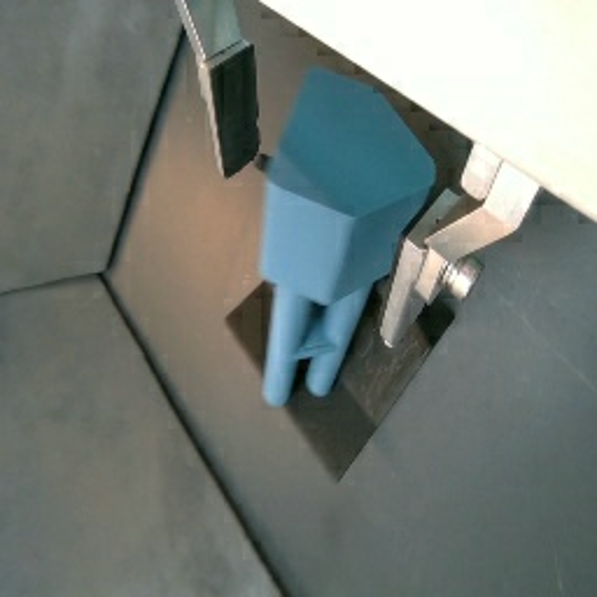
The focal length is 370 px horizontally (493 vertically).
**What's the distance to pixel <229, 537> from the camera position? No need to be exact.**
Its depth is about 13 inches.

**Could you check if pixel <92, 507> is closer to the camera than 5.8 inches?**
no

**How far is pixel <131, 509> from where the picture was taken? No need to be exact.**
Roughly 13 inches from the viewpoint.

